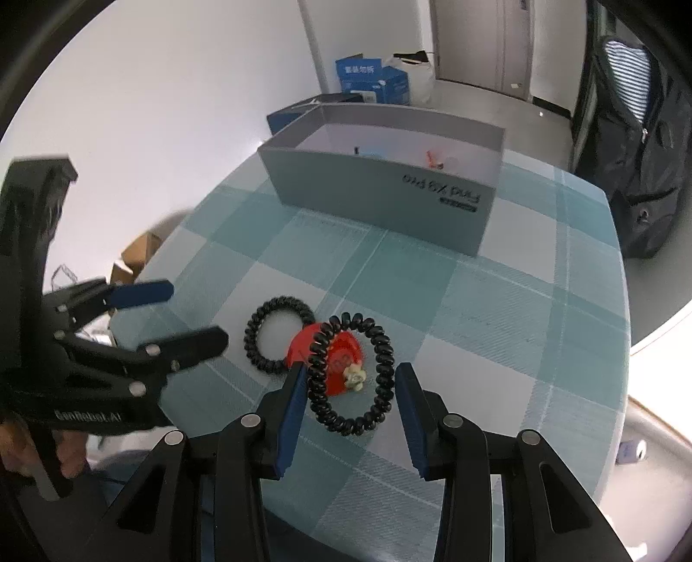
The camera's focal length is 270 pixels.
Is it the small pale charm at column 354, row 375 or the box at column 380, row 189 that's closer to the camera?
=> small pale charm
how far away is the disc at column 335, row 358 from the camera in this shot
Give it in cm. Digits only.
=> 14.3
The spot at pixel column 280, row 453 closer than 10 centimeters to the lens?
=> yes
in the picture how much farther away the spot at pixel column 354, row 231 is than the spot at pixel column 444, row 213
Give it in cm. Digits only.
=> 4.6
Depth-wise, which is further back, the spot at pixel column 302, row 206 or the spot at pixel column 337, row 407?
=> spot at pixel column 302, row 206
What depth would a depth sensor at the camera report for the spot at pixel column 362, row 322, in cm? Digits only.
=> 13.0
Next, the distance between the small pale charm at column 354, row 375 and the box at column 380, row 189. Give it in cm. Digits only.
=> 11.6
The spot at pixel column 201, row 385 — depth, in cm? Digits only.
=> 15.6
